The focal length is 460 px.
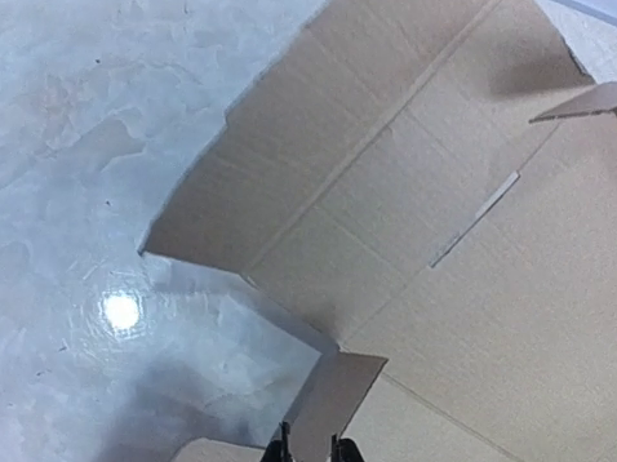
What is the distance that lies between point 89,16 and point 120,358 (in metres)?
0.217

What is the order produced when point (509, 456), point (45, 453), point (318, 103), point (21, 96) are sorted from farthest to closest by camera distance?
point (509, 456), point (21, 96), point (45, 453), point (318, 103)

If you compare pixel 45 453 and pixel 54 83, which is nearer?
pixel 45 453

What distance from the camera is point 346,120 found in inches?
6.57

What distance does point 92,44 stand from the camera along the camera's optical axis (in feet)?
0.827

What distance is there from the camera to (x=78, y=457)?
193 millimetres

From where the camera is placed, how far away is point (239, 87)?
0.920 feet

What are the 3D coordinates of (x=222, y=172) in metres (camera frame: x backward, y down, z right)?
(-0.167, -0.022, -0.032)

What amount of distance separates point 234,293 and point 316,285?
63 mm

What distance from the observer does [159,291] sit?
0.761 ft

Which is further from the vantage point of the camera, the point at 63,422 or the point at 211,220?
the point at 63,422

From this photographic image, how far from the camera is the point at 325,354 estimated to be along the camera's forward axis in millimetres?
255

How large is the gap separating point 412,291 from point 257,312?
0.289 feet

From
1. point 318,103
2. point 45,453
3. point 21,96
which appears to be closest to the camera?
point 318,103

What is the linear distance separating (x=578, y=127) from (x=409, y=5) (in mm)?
104

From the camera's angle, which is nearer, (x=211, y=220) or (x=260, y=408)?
(x=211, y=220)

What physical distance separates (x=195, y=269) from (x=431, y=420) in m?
0.157

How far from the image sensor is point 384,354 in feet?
0.728

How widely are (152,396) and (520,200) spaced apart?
0.206 m

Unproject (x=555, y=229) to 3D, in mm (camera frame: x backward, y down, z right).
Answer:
(-203, -1, 122)

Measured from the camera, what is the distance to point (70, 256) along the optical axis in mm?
219

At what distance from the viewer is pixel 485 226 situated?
0.198m

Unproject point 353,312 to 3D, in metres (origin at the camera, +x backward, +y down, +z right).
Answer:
(-0.212, 0.038, 0.021)
